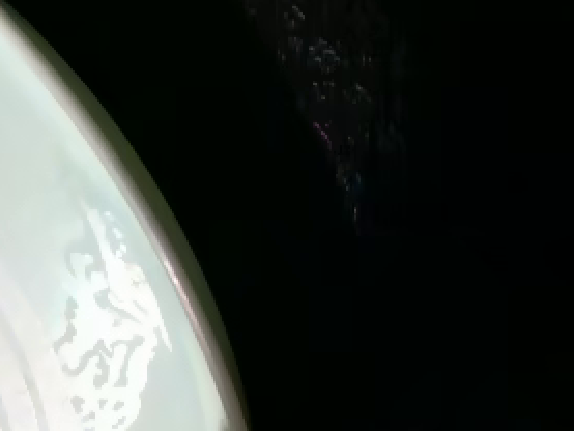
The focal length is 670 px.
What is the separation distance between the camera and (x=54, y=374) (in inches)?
4.02

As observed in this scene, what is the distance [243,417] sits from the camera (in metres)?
0.10

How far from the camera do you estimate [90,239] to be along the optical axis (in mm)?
94

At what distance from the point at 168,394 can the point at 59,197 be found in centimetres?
3.3

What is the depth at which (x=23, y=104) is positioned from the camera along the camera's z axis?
0.299 ft

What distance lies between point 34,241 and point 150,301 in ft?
0.07

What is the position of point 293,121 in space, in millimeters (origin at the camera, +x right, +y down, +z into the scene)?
(1, -12, 87)

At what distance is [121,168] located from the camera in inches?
3.56

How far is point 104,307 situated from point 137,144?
0.02 metres

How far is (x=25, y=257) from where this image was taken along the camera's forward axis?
0.10 m

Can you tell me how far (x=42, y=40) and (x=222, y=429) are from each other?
60mm

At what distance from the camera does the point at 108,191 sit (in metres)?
0.09

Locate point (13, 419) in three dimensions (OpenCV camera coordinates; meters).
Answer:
(-0.046, 0.034, 0.106)

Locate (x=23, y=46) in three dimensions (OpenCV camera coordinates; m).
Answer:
(-0.036, -0.023, 0.090)

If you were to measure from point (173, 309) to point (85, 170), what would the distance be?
0.02 meters

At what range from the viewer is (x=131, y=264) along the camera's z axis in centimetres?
9.3

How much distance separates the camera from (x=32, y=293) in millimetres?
99
